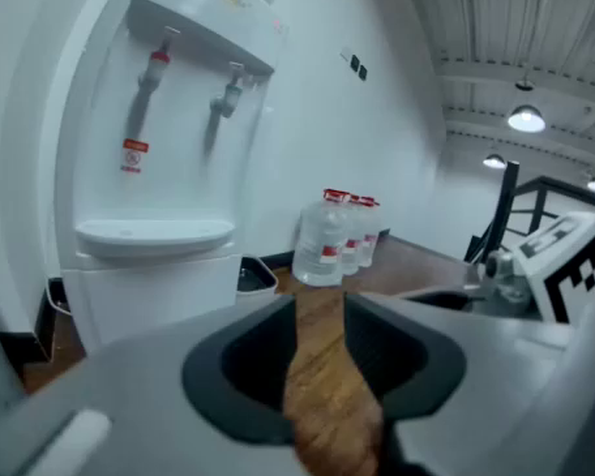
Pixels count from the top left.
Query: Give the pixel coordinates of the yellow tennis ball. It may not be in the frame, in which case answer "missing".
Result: missing
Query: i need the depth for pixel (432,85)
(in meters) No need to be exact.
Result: Pixel (432,85) is at a depth of 2.1 metres.
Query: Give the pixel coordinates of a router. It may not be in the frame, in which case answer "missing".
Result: missing
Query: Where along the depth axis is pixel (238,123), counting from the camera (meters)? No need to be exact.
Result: Pixel (238,123) sits 0.3 metres from the camera.
